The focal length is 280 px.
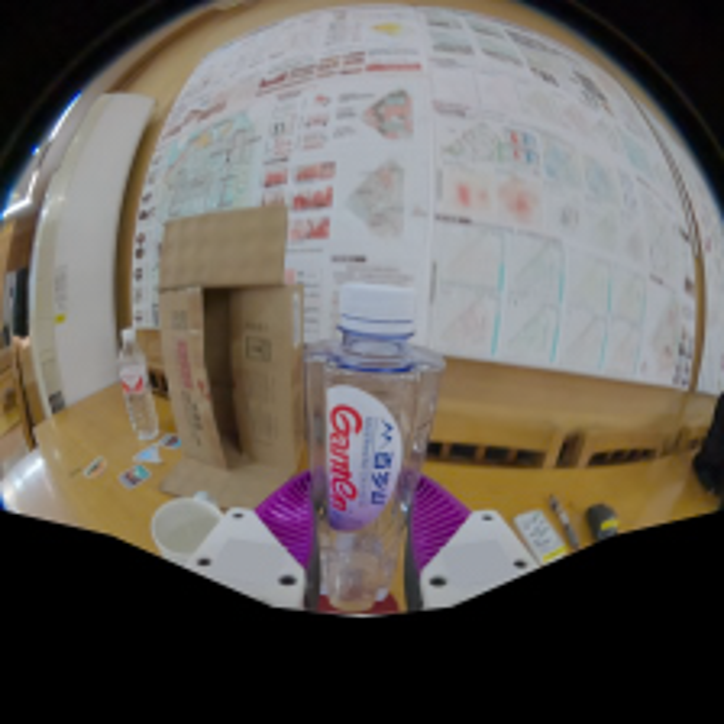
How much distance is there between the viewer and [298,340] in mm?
439

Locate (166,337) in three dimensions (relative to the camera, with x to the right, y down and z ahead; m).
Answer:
(-0.303, -0.036, 0.359)

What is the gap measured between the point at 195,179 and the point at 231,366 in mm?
531

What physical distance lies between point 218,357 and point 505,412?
0.514 m

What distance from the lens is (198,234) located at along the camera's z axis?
321mm

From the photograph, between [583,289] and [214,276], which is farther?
[583,289]

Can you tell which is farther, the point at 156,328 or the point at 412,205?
the point at 156,328

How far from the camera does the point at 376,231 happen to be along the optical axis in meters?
0.450

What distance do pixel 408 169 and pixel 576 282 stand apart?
36.5 cm

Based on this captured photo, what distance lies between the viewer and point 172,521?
0.201 meters

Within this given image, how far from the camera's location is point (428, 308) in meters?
0.462

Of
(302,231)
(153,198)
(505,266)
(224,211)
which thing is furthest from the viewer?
(153,198)

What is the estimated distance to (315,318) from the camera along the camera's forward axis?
509mm

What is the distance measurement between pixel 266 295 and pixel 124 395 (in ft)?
1.215

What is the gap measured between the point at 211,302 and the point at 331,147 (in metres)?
0.371

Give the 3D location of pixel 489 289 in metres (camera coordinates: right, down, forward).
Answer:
(0.214, -0.121, 0.432)

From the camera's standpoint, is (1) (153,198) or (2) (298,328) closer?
(2) (298,328)

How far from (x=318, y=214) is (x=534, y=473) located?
2.089ft

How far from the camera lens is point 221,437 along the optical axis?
0.423 meters

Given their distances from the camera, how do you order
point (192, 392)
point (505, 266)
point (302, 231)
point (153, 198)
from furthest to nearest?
1. point (153, 198)
2. point (302, 231)
3. point (505, 266)
4. point (192, 392)

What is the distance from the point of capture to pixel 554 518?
0.311 metres

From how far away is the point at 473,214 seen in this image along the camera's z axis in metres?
0.407

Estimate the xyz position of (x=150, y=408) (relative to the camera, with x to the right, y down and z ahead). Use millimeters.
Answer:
(-430, 97, 445)
